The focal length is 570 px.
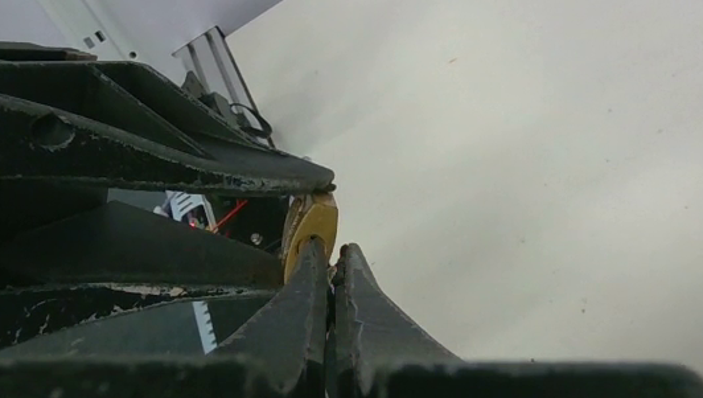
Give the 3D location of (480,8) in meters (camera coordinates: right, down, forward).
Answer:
(0.137, -0.203, 0.607)

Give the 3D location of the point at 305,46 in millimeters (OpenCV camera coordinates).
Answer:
(-56, -185, 691)

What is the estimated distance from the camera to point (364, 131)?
0.574 m

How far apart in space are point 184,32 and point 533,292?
0.608 metres

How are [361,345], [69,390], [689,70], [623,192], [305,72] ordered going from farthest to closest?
[305,72] > [689,70] > [623,192] > [361,345] > [69,390]

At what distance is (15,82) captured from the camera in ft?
0.462

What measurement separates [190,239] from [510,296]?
29.9cm

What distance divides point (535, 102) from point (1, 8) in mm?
634

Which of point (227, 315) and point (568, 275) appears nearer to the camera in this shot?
point (568, 275)

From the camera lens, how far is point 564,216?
0.442m

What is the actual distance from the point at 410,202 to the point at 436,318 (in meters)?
0.112

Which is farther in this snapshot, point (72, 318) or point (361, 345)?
point (72, 318)

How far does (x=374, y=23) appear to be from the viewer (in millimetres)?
664

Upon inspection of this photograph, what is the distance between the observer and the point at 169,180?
0.149m

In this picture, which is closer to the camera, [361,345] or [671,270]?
[361,345]

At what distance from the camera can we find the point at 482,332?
0.416 m

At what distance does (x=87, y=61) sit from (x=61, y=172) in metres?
0.047

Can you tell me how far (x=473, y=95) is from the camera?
0.544 meters

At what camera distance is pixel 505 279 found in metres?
0.432

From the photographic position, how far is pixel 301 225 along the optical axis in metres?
0.167

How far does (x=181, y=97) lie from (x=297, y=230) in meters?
0.059

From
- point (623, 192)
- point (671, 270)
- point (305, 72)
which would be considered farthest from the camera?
point (305, 72)

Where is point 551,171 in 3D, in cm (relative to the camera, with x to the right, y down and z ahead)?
(16.3, -2.3, 46.8)
